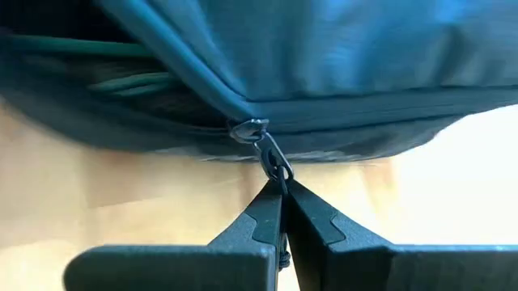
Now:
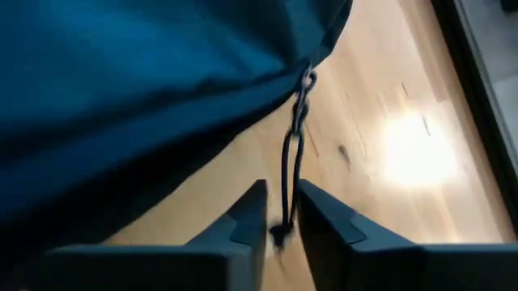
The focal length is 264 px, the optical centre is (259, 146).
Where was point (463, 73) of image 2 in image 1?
out of view
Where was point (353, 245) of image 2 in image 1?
on the gripper
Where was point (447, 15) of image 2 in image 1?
out of view
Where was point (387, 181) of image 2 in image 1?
out of view
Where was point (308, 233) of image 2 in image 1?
on the gripper
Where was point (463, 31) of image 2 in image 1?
out of view
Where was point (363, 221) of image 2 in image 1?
on the gripper
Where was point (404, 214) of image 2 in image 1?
out of view
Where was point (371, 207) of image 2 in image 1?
out of view
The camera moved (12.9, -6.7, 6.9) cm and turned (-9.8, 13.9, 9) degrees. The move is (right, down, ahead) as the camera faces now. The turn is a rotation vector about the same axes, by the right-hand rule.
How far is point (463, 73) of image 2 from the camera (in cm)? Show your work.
Same point in image 1: out of view, so can't triangulate
Depth ~ 30.4 cm
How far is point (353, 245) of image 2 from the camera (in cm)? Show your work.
Same point in image 1: it moves with the camera, so can't triangulate
Depth ~ 5.9 cm
